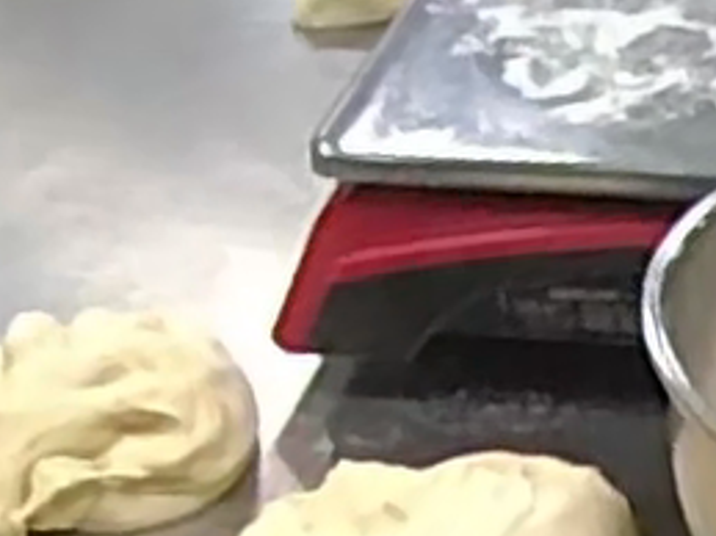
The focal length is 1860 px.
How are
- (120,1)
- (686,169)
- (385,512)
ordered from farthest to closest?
(120,1), (686,169), (385,512)

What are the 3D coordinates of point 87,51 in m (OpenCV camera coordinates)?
(-0.163, -0.131, 1.119)

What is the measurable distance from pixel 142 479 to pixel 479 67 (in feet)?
0.64

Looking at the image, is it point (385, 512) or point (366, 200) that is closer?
point (385, 512)

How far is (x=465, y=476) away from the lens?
57.5cm

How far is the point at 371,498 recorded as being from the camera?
0.56 metres

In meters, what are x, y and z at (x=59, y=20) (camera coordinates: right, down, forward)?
(-0.179, -0.148, 1.112)

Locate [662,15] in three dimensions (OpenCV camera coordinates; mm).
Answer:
(116, -97, 710)

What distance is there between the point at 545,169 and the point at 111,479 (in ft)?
0.58

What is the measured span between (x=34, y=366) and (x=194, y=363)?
2.25 inches

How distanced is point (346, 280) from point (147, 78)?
1.656ft

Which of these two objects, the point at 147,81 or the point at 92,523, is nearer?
the point at 92,523

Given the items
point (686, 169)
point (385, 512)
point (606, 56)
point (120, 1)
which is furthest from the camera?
point (120, 1)

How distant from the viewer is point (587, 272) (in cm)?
63.3

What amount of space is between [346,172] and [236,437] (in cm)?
9.8

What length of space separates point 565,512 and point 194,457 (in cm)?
13.0

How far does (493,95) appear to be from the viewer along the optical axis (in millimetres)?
659

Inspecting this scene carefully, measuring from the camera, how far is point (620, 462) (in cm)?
65.5

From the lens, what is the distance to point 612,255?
24.67 inches

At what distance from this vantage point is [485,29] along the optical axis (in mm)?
710

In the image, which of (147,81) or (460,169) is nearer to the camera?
(460,169)

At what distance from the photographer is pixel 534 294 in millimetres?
647

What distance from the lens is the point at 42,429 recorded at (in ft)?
2.04
